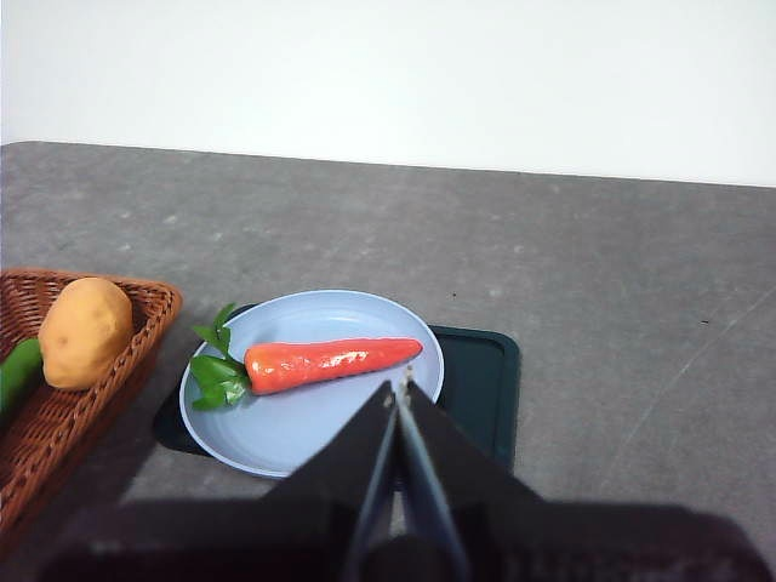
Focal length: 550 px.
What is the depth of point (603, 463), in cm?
38.5
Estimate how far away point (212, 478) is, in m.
0.387
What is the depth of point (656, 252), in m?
0.591
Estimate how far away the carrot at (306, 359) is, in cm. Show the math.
True size ≈ 12.9 cm
Edges: (247, 372), (406, 338)
Size in pixels = √((406 − 247)² + (372 − 338)²) = 163 px
Distance from the camera = focal length × true size / size in pixels = 550 × 12.9 / 163 = 43.5 cm
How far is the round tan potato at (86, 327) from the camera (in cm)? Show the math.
True size ≈ 8.5 cm
Edges: (46, 380), (117, 288)
Size in pixels = √((117 − 46)² + (380 − 288)²) = 116 px
Distance from the camera = focal length × true size / size in pixels = 550 × 8.5 / 116 = 40.3 cm
